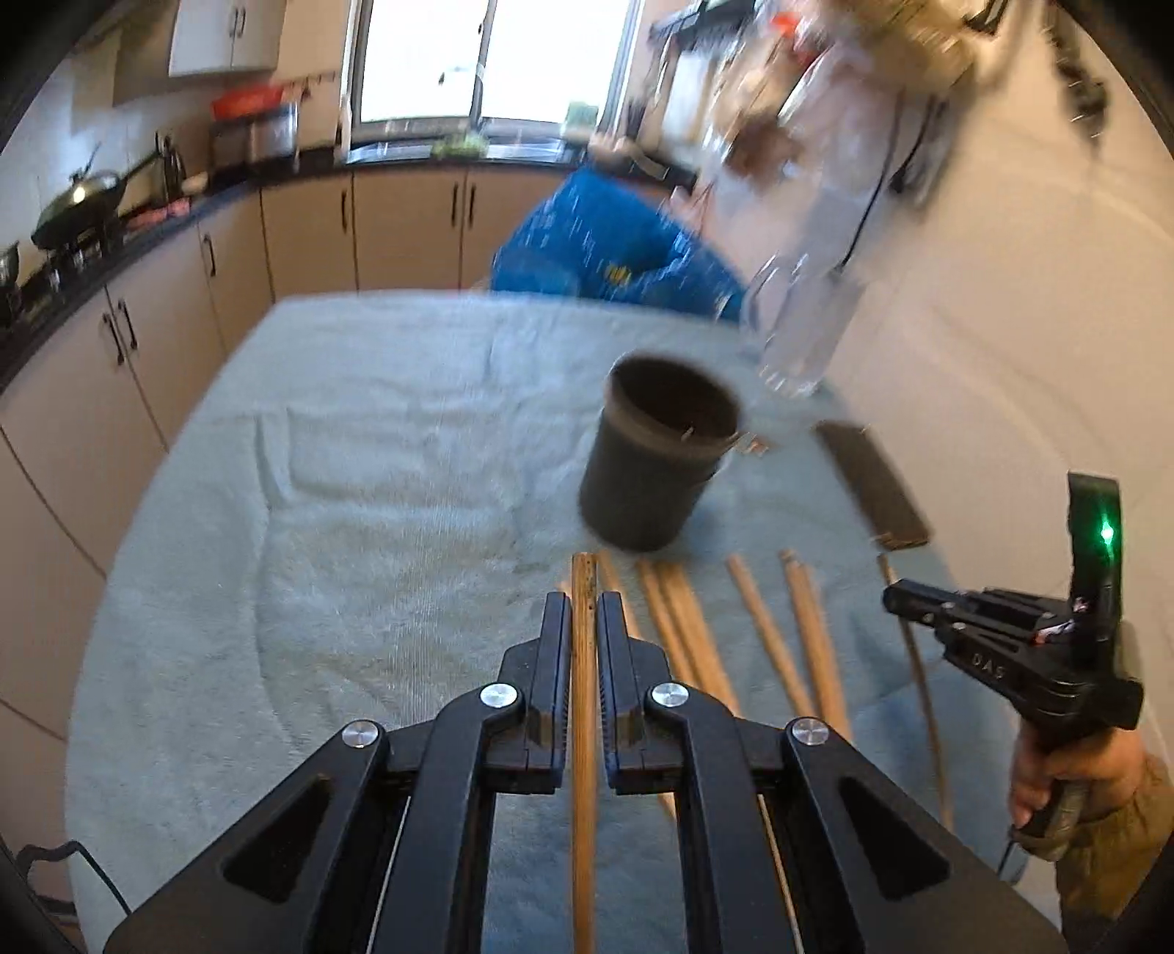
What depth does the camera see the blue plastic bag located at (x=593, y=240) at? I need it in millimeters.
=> 708 millimeters.
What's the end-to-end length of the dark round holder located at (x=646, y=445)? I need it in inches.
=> 4.7 inches.
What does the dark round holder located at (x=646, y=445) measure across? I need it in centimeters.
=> 7.1 centimeters.
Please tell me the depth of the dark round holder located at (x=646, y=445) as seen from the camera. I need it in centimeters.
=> 22.8 centimeters.
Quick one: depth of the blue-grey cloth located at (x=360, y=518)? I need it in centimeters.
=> 26.4 centimeters.
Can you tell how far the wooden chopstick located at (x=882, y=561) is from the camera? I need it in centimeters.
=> 32.4 centimeters.
